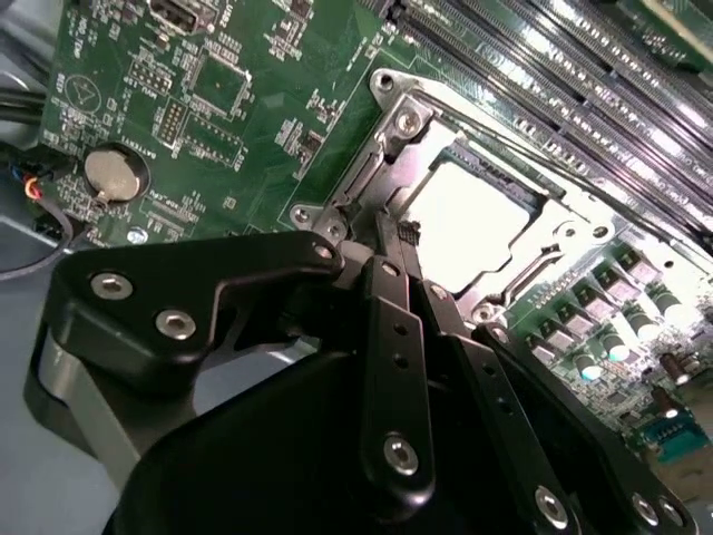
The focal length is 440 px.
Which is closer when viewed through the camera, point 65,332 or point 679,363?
point 65,332

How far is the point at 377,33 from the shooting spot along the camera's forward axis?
0.430 feet

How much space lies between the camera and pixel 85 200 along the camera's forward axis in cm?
17.2

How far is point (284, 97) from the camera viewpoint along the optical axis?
144mm

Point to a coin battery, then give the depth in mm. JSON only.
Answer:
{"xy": [115, 173], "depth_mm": 157}

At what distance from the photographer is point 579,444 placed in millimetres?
90

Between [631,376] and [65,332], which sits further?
[631,376]

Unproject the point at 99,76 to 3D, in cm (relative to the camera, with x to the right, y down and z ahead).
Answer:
(-8.5, -6.3, 14.5)

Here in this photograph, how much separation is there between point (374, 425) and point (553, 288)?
5.26 inches

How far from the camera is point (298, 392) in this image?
0.248 ft

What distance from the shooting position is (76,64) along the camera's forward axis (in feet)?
0.472

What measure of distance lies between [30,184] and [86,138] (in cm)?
2.5

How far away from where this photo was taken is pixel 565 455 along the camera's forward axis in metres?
0.092

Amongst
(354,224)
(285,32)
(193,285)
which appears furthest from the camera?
(354,224)

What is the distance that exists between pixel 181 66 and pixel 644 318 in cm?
19.5

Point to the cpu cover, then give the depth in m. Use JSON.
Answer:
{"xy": [568, 235], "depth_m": 0.157}

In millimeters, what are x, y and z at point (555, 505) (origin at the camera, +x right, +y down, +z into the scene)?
(30, 36, 66)

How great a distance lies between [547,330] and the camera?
0.183 meters

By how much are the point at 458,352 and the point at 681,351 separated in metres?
0.149
